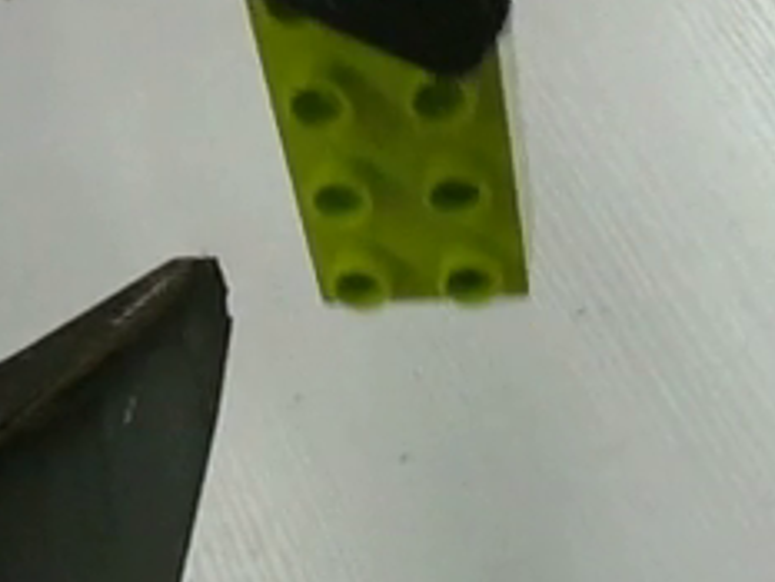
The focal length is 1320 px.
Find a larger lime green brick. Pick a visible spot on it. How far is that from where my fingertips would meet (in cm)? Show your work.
Where the fingertips would meet: at (518, 288), depth ≈ 14.9 cm
Larger lime green brick: at (400, 157), depth ≈ 17.6 cm
Forward = object depth − fingertip depth = 17.6 − 14.9 = 2.7 cm
Right of the fingertips ≈ -1.6 cm
Down from the fingertips ≈ -1.4 cm
Distance = √(forward² + right² + down²) = √(2.7² + (-1.6)² + (-1.4)²) = 3.4 cm
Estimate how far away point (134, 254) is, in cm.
43.6
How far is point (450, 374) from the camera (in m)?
0.396
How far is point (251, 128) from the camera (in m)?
0.441
